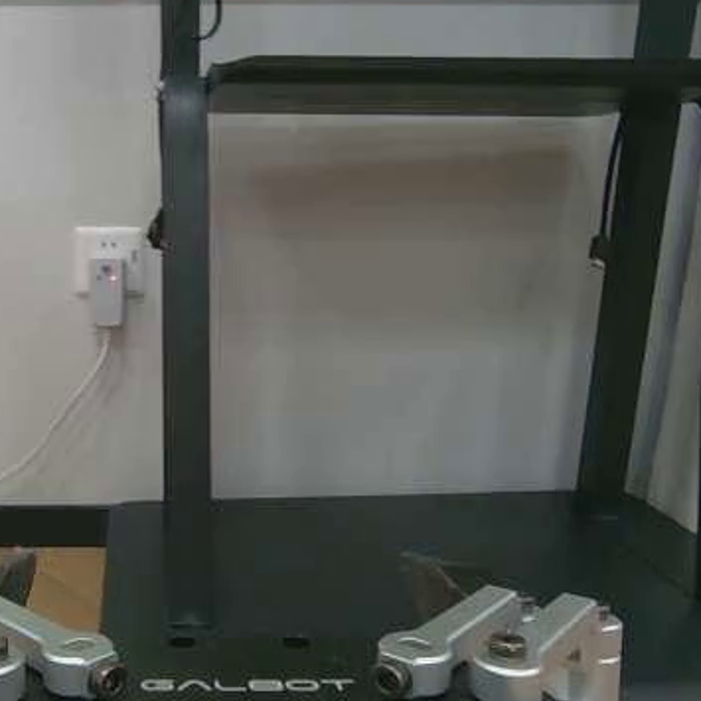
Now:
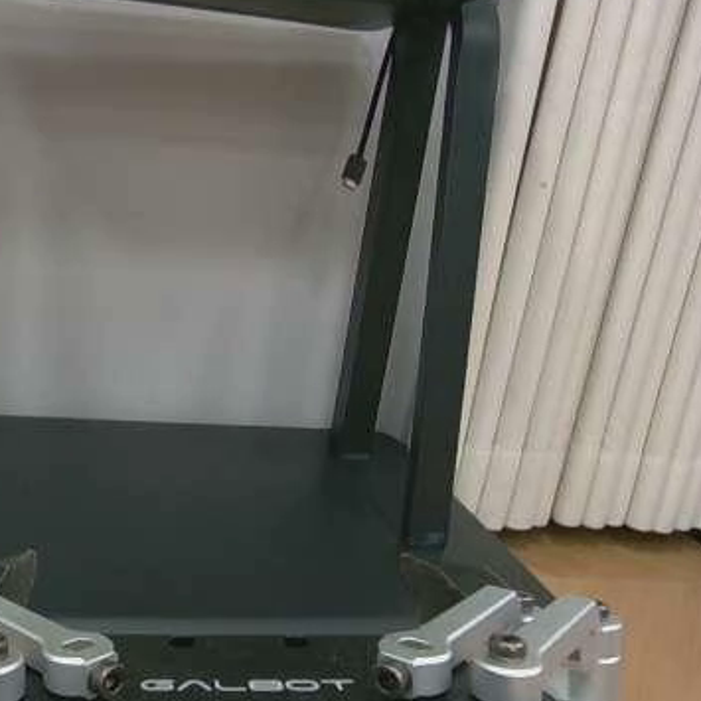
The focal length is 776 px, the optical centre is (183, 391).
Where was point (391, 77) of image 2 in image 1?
[621, 159]
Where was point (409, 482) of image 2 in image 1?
[700, 544]
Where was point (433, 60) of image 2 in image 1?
[669, 139]
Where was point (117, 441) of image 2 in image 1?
[375, 516]
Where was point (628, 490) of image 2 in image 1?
out of view
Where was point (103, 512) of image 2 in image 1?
[401, 588]
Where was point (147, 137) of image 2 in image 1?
[380, 233]
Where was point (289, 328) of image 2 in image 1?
[520, 397]
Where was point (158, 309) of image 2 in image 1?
[395, 388]
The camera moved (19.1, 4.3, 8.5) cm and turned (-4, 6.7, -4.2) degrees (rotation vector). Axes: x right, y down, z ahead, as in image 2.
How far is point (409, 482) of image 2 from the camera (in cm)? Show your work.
Match in image 1: (700, 544)
Lens distortion: too large to triangulate
Depth by eye ≈ 72.7 cm
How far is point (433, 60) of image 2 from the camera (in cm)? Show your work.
Match in image 1: (669, 139)
Lens distortion: small
Without the rotation = (669, 139) rotated by (4, -6.7, 4.2) degrees = (578, 128)
Disparity in x = 578 − 433 = 145 px
Pixels from centre = 578 − 183 = 395 px
Depth = (focal length × move right − pixels from centre × move ahead) / disparity = (776 × 19.1 − 395 × 8.5) / 145 = (14821.6 − 3357.5) / 145 = 11464.1 / 145 = 79.1 cm
